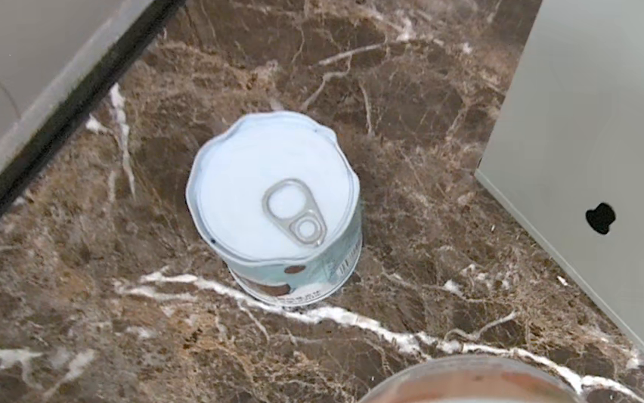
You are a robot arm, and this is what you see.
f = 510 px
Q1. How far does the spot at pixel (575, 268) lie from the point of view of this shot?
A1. approx. 26.8 cm

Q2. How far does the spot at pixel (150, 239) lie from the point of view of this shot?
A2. approx. 31.4 cm

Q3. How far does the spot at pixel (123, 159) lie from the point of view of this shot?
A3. approx. 33.4 cm

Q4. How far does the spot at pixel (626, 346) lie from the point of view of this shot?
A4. approx. 26.0 cm

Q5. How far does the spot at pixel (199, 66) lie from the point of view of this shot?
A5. approx. 35.6 cm

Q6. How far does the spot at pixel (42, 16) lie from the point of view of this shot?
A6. approx. 38.4 cm

